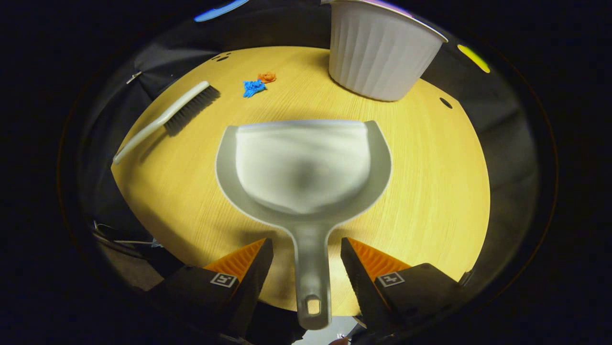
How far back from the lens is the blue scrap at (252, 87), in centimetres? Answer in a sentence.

Measured from the camera, the blue scrap at (252, 87) is 23.8 centimeters away.

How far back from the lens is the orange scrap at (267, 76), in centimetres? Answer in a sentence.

Measured from the camera, the orange scrap at (267, 76) is 25.2 centimeters away.

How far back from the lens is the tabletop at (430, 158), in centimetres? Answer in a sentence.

Measured from the camera, the tabletop at (430, 158) is 20.6 centimeters away.

